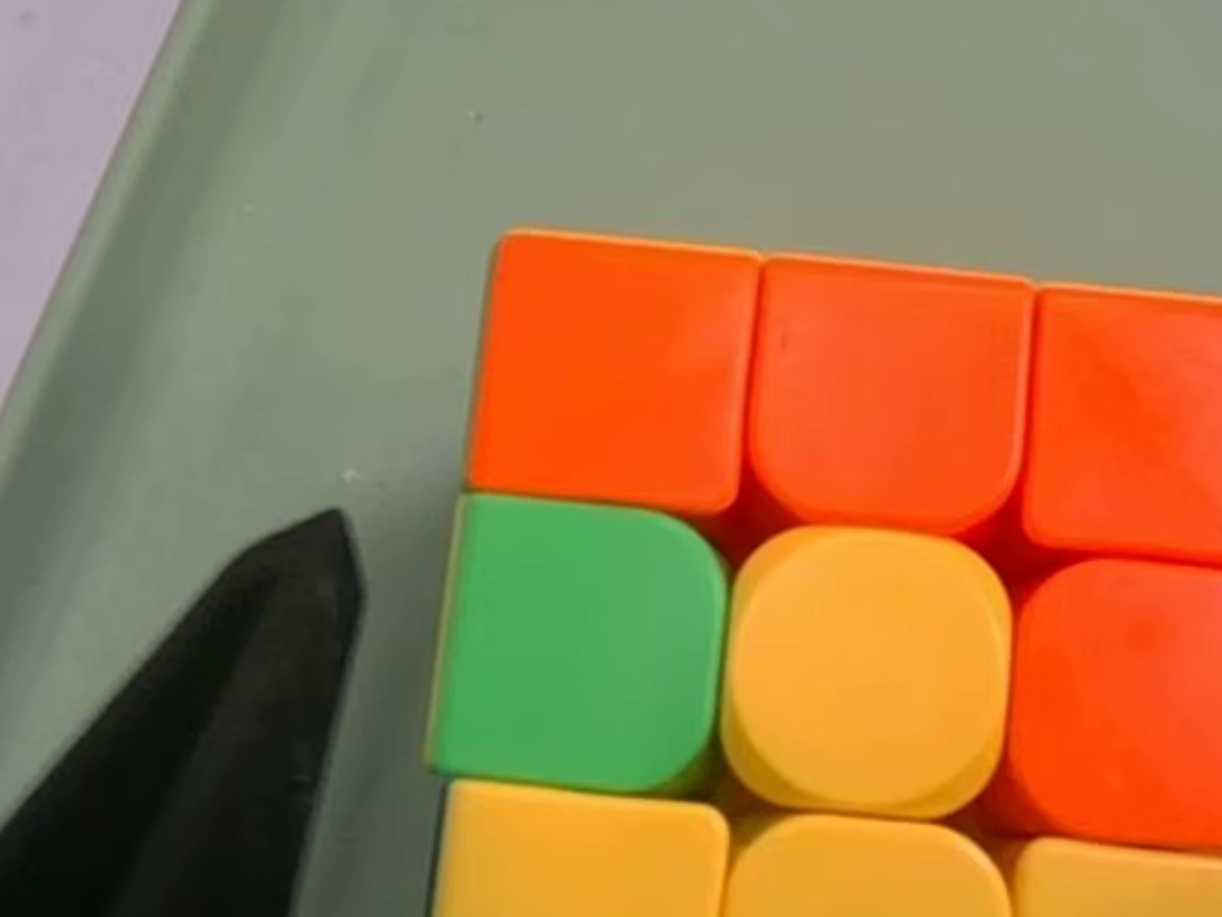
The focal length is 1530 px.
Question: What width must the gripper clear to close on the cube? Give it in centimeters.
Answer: Approximately 1.8 cm

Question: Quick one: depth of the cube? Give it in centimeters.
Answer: Approximately 9.8 cm

